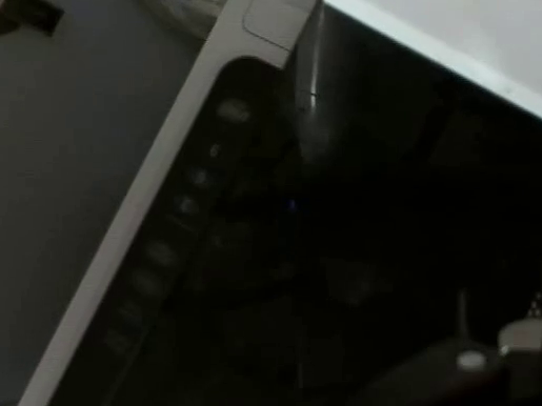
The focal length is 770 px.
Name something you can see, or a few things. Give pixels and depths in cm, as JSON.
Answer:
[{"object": "silver-white microwave", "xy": [155, 263], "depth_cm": 34.8}]

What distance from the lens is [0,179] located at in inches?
18.53

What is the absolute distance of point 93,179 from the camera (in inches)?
20.89

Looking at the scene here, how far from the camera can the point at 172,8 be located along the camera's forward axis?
0.442 m

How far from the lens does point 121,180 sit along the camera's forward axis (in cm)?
55.2

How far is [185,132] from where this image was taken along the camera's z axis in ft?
1.159

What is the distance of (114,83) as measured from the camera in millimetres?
505

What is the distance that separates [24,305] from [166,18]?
0.679 ft

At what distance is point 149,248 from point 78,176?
0.606ft

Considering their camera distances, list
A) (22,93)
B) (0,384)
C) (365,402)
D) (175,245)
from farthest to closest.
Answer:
1. (0,384)
2. (22,93)
3. (175,245)
4. (365,402)

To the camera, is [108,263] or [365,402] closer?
[365,402]

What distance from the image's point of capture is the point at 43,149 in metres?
0.485

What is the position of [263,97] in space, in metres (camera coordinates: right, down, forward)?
(-0.002, -0.045, 0.340)

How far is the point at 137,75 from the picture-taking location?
516mm

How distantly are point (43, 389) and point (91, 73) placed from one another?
20.3cm

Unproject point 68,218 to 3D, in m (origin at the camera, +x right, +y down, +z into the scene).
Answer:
(-0.124, 0.010, 0.529)

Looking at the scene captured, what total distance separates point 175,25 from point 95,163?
0.107m
